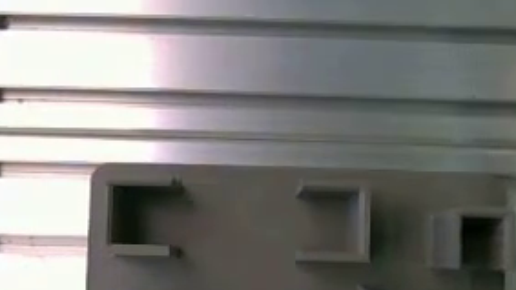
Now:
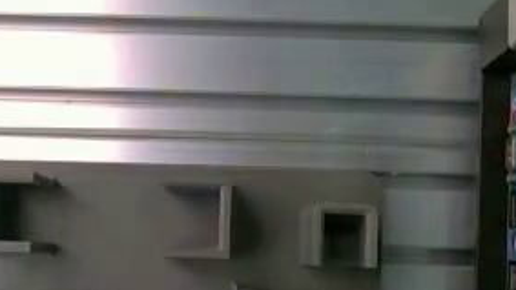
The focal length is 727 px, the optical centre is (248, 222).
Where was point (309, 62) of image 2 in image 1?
[430, 66]
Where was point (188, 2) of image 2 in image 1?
[309, 5]
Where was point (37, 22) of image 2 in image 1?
[158, 25]
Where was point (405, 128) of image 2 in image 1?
out of view
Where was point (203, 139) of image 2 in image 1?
[325, 142]
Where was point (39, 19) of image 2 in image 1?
[160, 21]
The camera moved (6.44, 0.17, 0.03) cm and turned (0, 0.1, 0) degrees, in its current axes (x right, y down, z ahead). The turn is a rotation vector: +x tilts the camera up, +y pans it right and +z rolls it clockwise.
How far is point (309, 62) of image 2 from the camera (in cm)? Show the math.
In image 1: (430, 66)
Lens distortion: small
With the camera's turn undone = (430, 66) rotated by (0, -0.1, 0) degrees = (429, 66)
Shift in x = 429 − 309 = 120 px
Pixels from centre = 429 − 248 = 181 px
Depth = (focal length × move right − pixels from centre × move ahead) ÷ shift = (727 × 6.44 − 181 × 0.03) ÷ 120 = (4681.88 − 5.43) ÷ 120 = 4676.45 ÷ 120 = 39.0 cm
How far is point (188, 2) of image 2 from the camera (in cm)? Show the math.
In image 1: (309, 5)
Lens distortion: small
With the camera's turn undone = (309, 5) rotated by (0, -0.1, 0) degrees = (308, 5)
Shift in x = 308 − 188 = 120 px
Pixels from centre = 308 − 248 = 60 px
Depth = (focal length × move right − pixels from centre × move ahead) ÷ shift = (727 × 6.44 − 60 × 0.03) ÷ 120 = (4681.88 − 1.8) ÷ 120 = 4680.08 ÷ 120 = 39.0 cm
